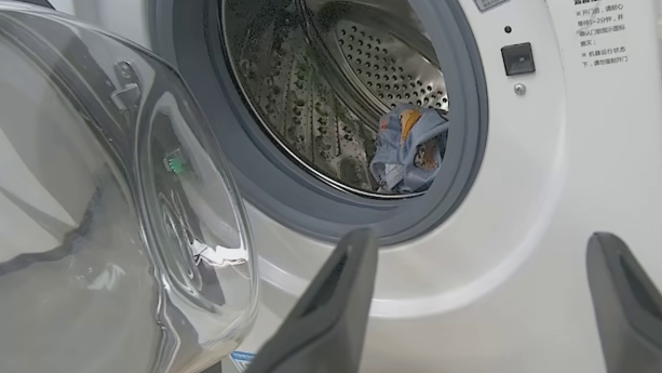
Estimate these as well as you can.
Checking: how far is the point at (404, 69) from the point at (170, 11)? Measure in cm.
35.1 cm
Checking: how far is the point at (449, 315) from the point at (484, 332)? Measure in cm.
3.5 cm
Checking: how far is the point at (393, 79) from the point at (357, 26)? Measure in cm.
9.1 cm
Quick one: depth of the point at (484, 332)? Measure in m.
0.474 m
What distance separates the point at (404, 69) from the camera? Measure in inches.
29.4 in
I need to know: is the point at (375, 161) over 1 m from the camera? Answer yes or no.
no
